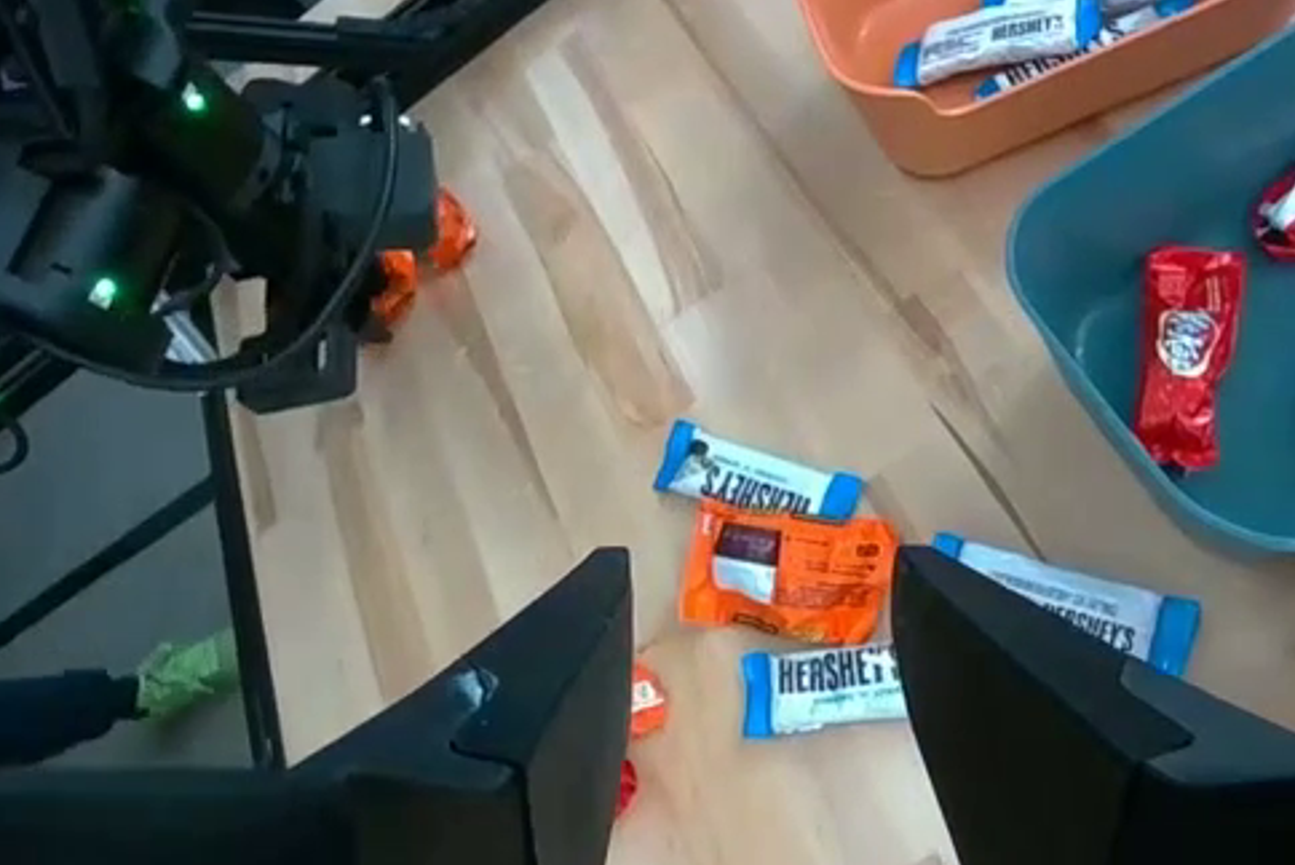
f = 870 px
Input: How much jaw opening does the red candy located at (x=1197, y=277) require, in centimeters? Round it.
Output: 3 centimeters.
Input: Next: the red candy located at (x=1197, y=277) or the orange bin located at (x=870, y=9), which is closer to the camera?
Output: The red candy.
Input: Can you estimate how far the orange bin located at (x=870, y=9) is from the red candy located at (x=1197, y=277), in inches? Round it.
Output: 9 inches.
